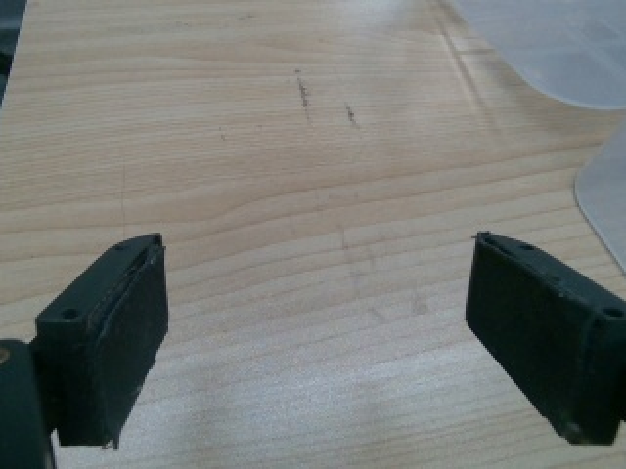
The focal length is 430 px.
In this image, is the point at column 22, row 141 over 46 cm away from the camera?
nope
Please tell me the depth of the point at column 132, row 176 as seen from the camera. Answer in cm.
~18.3 cm
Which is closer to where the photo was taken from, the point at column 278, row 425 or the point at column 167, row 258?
the point at column 278, row 425
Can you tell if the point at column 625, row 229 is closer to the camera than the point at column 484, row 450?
nope
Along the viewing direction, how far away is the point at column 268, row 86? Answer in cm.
~22.2 cm
